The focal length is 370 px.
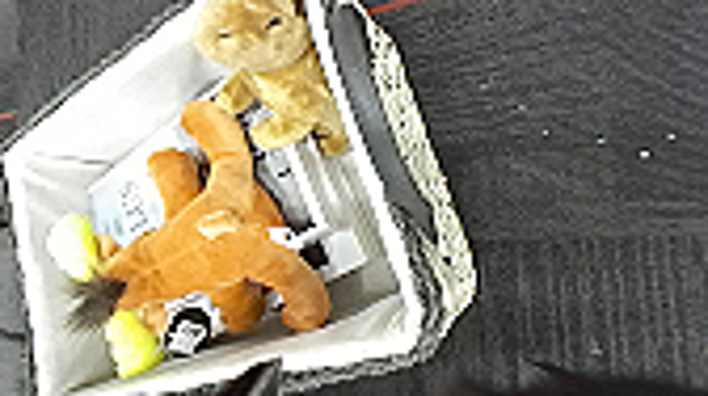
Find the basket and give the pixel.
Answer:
[427,225]

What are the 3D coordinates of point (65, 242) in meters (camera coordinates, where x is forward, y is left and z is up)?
(0.290, 0.221, -0.033)

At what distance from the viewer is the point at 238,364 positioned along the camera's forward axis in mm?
251

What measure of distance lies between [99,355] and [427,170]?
0.380m

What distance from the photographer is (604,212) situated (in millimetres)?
307

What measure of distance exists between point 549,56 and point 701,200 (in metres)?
0.165

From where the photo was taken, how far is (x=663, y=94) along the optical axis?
293 millimetres

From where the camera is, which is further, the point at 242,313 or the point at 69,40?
the point at 69,40

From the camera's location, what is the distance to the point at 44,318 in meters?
0.351

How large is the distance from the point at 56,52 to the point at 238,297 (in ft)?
2.002

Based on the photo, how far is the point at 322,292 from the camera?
31.7 centimetres

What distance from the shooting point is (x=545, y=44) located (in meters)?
0.330

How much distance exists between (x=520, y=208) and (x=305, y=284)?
204 mm

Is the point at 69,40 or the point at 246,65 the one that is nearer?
the point at 246,65

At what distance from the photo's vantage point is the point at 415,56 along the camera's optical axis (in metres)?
0.379

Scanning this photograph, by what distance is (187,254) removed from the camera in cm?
27.3

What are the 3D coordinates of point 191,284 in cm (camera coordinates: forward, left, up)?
(28.0, 11.6, -6.3)

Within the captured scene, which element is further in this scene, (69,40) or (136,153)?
(69,40)
